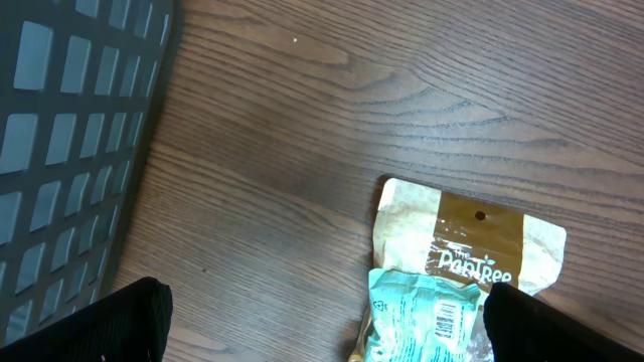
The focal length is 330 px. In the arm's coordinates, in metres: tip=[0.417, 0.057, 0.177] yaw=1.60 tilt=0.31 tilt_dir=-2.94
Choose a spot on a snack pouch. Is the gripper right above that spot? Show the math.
Snack pouch: at (448, 236)
Going straight down, the gripper lands at: (333, 189)
Error right in the image ≈ 0.087 m
Error up in the image ≈ -0.028 m
Image right, in the arm's axes = (cos(yaw), sin(yaw)) = (cos(1.60), sin(1.60)) = (-0.029, 1.000)
Image up, in the arm's axes = (-sin(yaw), cos(yaw)) = (-1.000, -0.029)
Move = error right × image right + error up × image up = 0.087 × (-0.029, 1.000) + (-0.028) × (-1.000, -0.029) = (0.025, 0.088) m
Goal = tip + move = (0.417, 0.057) + (0.025, 0.088) = (0.442, 0.145) m
Length of the move = √(0.025² + 0.088²) = 0.091 m
Lined up (within 0.02 m)? 0.091 ≥ 0.02, so no
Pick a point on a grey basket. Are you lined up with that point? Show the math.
Grey basket: at (84, 56)
Going straight down, the gripper lands at: (333, 189)
Error right in the image ≈ -0.115 m
Error up in the image ≈ 0.081 m
Image right, in the arm's axes = (cos(yaw), sin(yaw)) = (cos(1.60), sin(1.60)) = (-0.029, 1.000)
Image up, in the arm's axes = (-sin(yaw), cos(yaw)) = (-1.000, -0.029)
Move = error right × image right + error up × image up = -0.115 × (-0.029, 1.000) + 0.081 × (-1.000, -0.029) = (-0.078, -0.117) m
Goal = tip + move = (0.417, 0.057) + (-0.078, -0.117) = (0.339, -0.060) m
Length of the move = √((-0.078)² + (-0.117)²) = 0.141 m
Lined up (within 0.02 m)? 0.141 ≥ 0.02, so no
